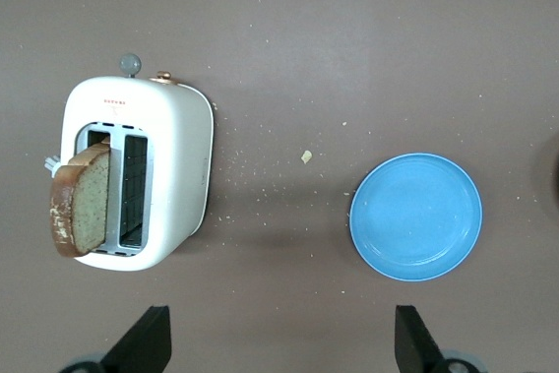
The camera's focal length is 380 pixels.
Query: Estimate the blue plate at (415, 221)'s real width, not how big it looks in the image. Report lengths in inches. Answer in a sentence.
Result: It's about 7.7 in across.
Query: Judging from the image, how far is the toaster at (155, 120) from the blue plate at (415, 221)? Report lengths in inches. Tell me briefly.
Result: Just about 15.6 in.
